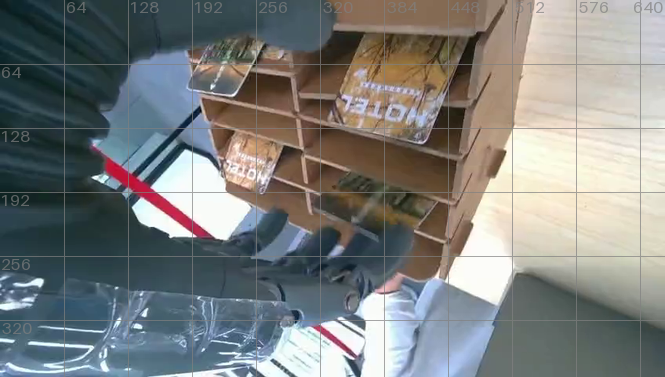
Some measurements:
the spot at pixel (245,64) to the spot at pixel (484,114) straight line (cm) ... 13.6
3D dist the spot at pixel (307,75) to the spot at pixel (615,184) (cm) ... 21.7
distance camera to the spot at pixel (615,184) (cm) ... 22.7
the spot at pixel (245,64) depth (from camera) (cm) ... 20.1
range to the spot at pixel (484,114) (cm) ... 15.5
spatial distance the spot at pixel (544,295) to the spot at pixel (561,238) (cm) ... 9.6
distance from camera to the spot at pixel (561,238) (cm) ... 30.1
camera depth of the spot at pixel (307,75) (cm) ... 19.2
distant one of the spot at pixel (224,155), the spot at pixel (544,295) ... spot at pixel (544,295)
